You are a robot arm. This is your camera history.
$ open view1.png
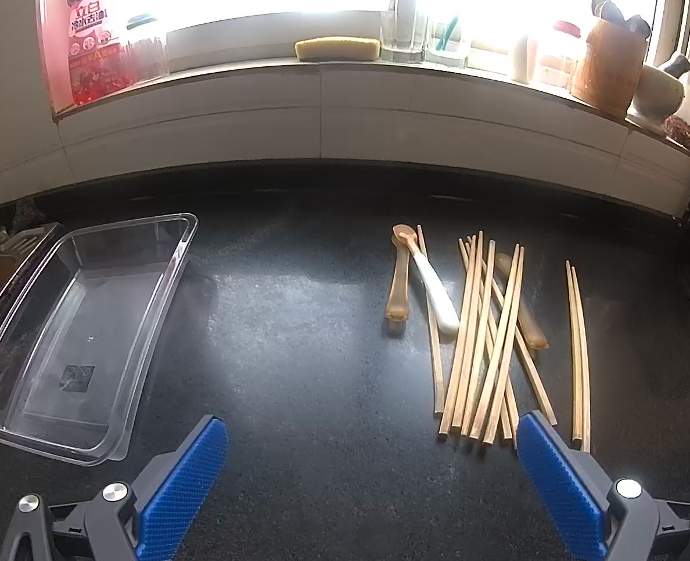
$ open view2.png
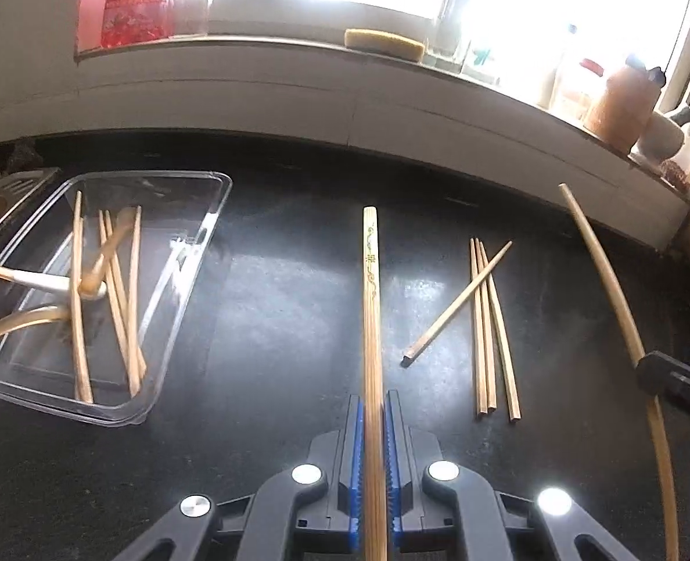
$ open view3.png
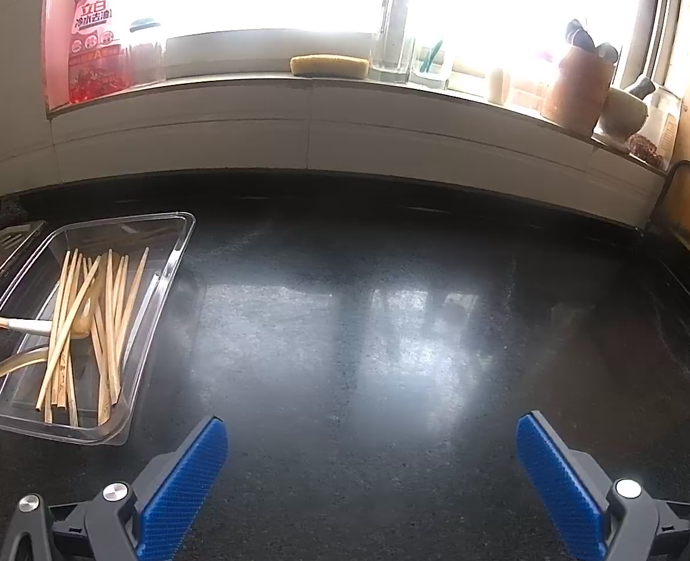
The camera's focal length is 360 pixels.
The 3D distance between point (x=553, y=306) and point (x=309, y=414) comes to 30.6 centimeters.
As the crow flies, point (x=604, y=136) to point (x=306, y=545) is 68.4 centimeters.
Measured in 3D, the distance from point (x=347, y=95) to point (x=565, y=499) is 48.1 centimeters.
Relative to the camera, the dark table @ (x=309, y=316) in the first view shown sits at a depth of 30.9 centimeters.
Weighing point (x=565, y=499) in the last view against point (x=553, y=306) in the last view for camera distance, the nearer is point (x=565, y=499) in the last view.
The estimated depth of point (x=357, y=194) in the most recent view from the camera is 50.9 centimeters.
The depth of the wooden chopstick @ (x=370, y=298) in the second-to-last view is 15.6 centimeters.
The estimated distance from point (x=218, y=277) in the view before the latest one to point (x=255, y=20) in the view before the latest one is 40.3 centimeters.
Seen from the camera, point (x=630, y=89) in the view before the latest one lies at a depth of 35.3 centimeters.
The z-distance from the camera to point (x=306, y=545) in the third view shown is 16.6 centimeters.
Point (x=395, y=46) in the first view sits 39.3 centimeters from the camera.
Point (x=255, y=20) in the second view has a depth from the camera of 41.5 centimeters.
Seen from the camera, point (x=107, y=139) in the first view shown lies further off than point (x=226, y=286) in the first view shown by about 10.3 centimeters.
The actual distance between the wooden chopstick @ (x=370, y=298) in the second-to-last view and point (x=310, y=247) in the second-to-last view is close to 20.2 centimeters.
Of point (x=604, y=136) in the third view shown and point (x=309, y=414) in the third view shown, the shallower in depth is point (x=309, y=414) in the third view shown.
